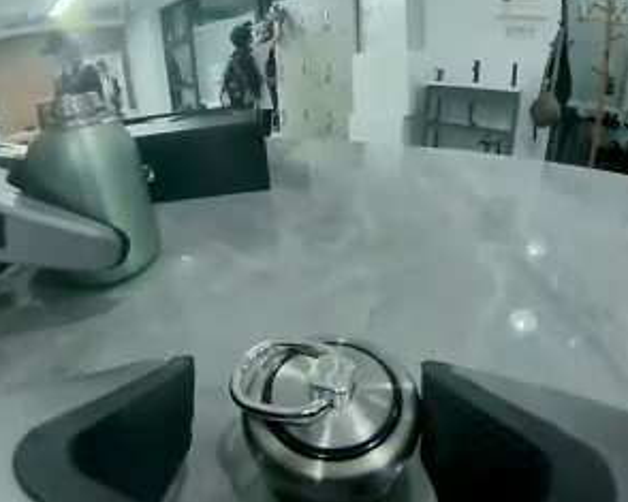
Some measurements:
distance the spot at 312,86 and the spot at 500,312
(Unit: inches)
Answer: 116.9 inches.
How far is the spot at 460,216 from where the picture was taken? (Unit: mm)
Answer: 250 millimetres.
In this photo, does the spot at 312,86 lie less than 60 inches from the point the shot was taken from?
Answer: No.
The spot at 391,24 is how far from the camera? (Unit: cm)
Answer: 209.5 centimetres.
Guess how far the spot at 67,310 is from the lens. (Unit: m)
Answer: 0.159 metres.
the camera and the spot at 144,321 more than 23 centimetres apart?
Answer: No.
